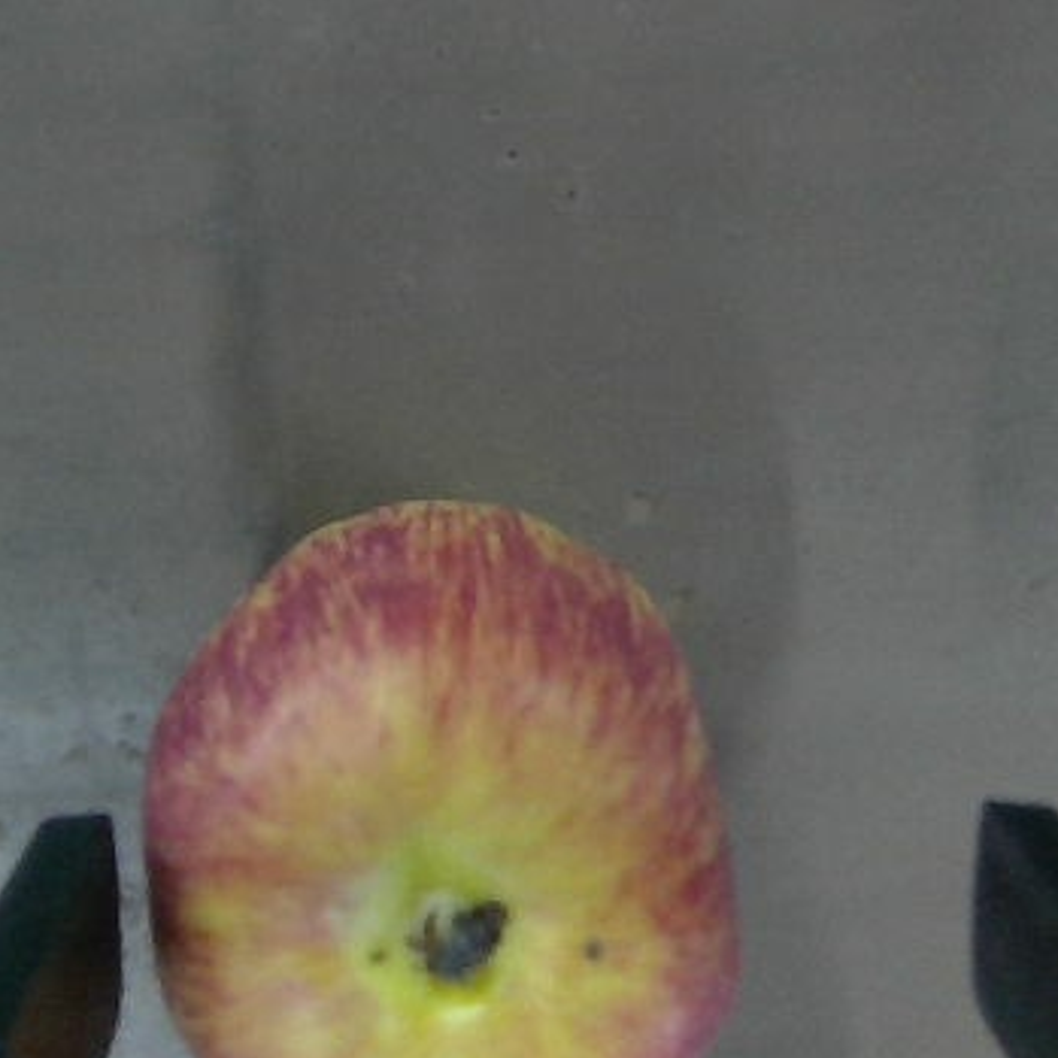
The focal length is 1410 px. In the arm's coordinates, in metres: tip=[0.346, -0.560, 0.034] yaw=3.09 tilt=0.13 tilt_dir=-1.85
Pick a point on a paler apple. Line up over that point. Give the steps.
Paler apple: at (438, 844)
Spot straight below the gripper: (538, 847)
Offset right in the picture ≈ -0.012 m
Offset up in the picture ≈ 0.012 m
Picture right, in the arm's axes = (cos(yaw), sin(yaw)) = (cos(3.09), sin(3.09)) = (-0.999, 0.052)
Picture up, in the arm's axes = (-sin(yaw), cos(yaw)) = (-0.052, -0.999)
Move = offset right × picture right + offset up × picture up = -0.012 × (-0.999, 0.052) + 0.012 × (-0.052, -0.999) = (0.011, -0.013) m
New position = tip + move = (0.346, -0.560) + (0.011, -0.013) = (0.357, -0.573) m
Distance to move = √(0.011² + (-0.013)²) = 0.017 m
Lined up before moving (within 0.02 m)? 0.017 < 0.02, so yes
